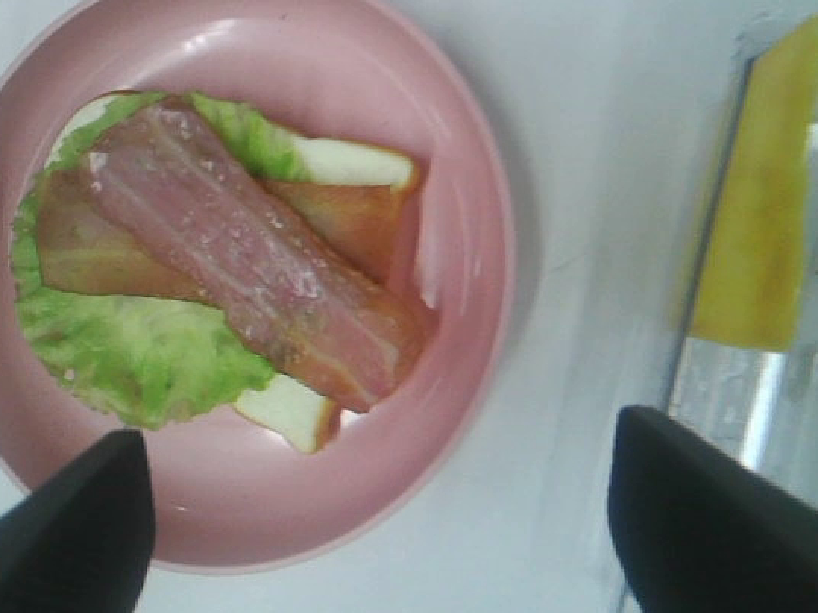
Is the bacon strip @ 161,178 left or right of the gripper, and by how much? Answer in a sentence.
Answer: With respect to the gripper tips, the lateral displacement of the bacon strip @ 161,178 is 66 mm to the left.
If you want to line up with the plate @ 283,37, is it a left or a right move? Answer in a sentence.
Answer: Relative to my fingers, the plate @ 283,37 is on my left.
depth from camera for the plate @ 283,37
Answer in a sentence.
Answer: The range from the camera to the plate @ 283,37 is 277 mm.
